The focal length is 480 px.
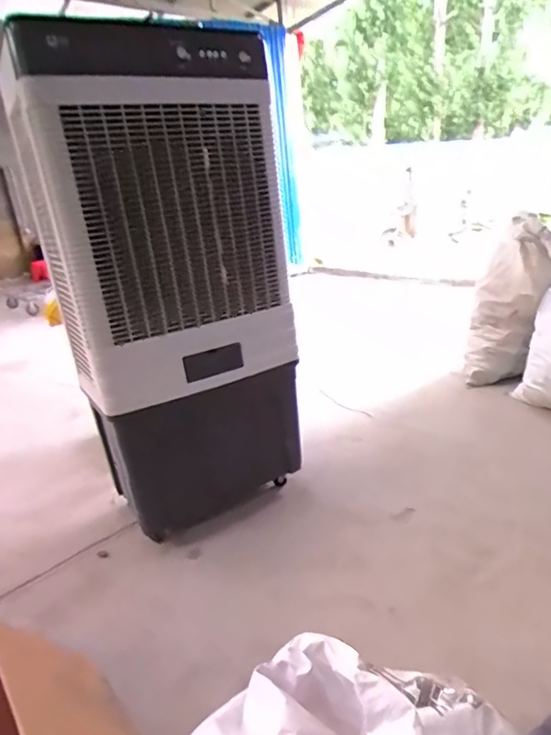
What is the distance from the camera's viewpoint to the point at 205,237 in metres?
1.19

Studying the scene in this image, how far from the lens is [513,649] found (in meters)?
0.87

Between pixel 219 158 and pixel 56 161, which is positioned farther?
pixel 219 158

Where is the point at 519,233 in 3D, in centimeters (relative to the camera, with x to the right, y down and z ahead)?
(92.9, -51.1, 184.8)

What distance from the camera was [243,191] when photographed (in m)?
1.22

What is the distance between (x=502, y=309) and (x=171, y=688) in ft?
5.77

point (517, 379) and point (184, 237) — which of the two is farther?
point (517, 379)

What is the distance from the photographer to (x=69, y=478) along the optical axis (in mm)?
1669

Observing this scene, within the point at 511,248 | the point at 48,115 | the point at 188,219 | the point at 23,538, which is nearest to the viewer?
the point at 48,115

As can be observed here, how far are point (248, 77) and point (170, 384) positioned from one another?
76.0 cm

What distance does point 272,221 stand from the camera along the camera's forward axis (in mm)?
1273

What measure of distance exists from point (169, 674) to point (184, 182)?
112.5cm

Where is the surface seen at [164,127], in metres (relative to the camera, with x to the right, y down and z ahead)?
(-0.253, -0.546, 1.104)

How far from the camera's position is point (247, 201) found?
122.8cm

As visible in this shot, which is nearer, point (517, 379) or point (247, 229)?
point (247, 229)

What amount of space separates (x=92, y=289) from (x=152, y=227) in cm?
20.0

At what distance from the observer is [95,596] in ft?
3.62

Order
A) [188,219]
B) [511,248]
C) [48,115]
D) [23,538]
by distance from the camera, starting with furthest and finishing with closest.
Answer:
1. [511,248]
2. [23,538]
3. [188,219]
4. [48,115]

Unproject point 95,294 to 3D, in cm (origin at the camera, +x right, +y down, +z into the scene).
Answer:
(-40.9, -16.5, 109.2)

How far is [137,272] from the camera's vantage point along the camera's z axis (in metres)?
1.13

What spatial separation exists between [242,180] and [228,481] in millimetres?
798

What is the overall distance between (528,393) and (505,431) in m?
0.17

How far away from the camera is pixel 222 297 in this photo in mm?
1241
